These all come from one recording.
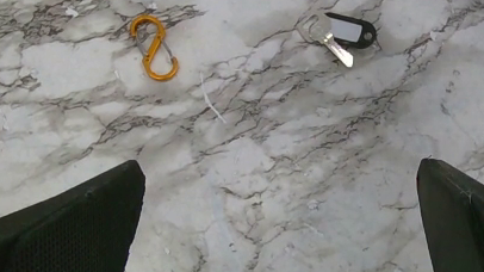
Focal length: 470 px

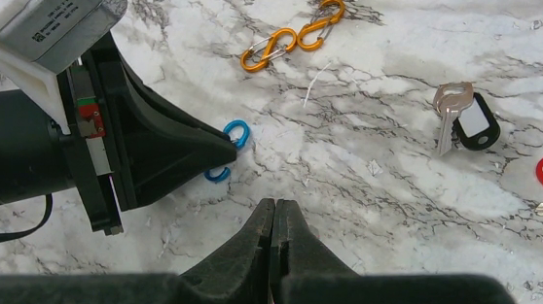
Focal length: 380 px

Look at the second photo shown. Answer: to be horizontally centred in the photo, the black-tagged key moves left.
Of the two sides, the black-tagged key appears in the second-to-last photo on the right.
